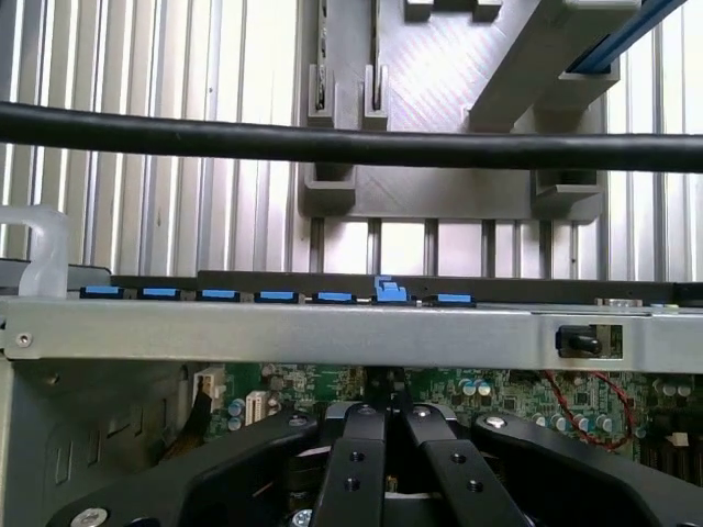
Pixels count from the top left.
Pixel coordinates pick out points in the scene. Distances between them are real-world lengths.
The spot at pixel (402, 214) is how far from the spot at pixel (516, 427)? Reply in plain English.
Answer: The distance from the spot at pixel (516, 427) to the spot at pixel (402, 214) is 20.4 centimeters.
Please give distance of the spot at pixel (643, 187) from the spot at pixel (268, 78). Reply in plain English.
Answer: The distance from the spot at pixel (643, 187) to the spot at pixel (268, 78) is 27.6 centimeters.
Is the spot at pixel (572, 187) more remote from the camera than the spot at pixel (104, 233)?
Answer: no
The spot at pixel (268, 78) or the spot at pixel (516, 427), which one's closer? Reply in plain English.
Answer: In the depth comparison of the spot at pixel (516, 427) and the spot at pixel (268, 78), the closer one is the spot at pixel (516, 427).
